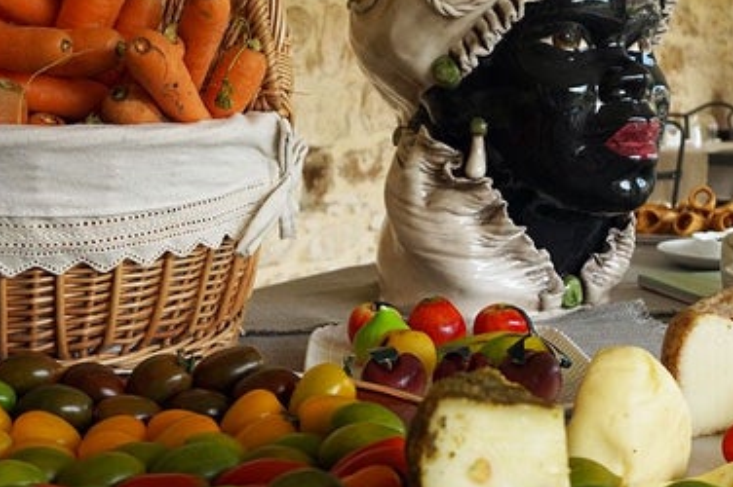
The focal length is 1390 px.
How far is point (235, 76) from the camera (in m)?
1.220
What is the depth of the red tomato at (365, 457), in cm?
69.0
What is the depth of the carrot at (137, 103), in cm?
112.5
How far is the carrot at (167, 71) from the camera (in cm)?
110.7
